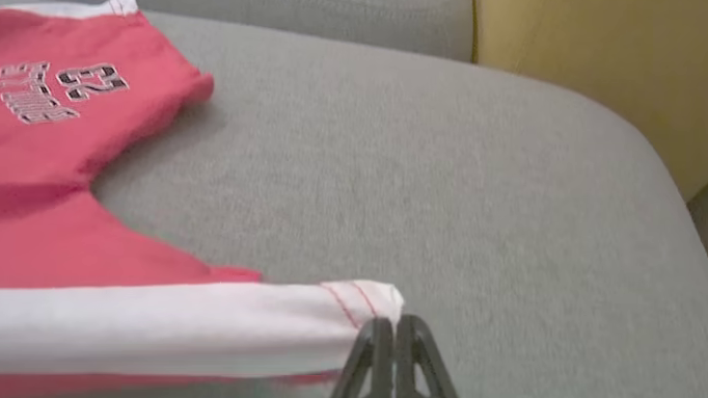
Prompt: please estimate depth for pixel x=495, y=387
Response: I'd estimate 0.225 m.

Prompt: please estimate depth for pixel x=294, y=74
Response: I'd estimate 0.366 m.

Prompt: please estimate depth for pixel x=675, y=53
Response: I'd estimate 0.473 m.

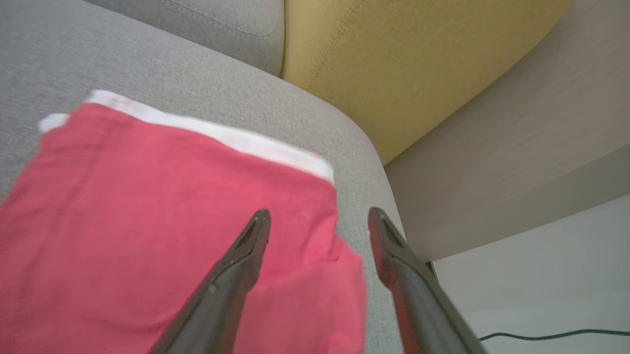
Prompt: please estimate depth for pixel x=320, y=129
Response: I'd estimate 0.284 m.

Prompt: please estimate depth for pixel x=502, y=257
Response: I'd estimate 0.598 m.

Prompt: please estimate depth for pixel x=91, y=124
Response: I'd estimate 0.142 m.

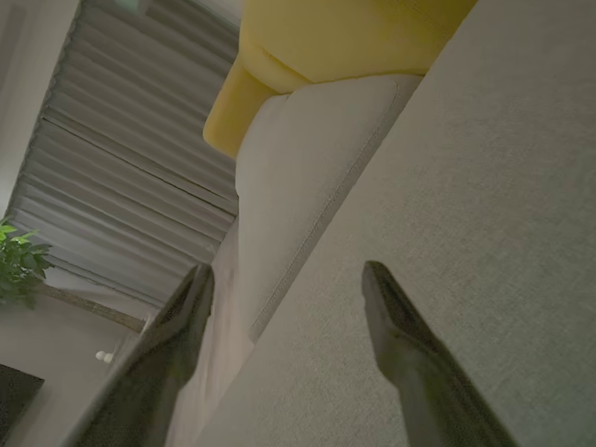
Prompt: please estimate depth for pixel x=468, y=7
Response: I'd estimate 0.502 m.

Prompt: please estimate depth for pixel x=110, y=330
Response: I'd estimate 3.334 m.

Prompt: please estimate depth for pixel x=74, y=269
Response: I'd estimate 3.772 m.

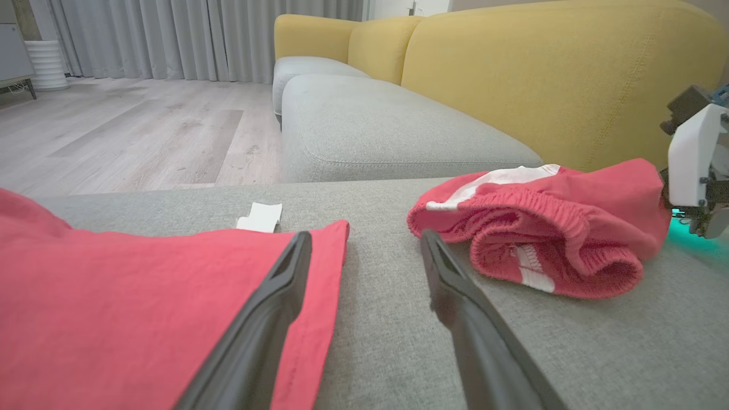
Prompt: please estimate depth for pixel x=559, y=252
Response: I'd estimate 0.174 m.

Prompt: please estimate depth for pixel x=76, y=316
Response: I'd estimate 0.103 m.

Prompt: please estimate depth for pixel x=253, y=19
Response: I'd estimate 2.789 m.

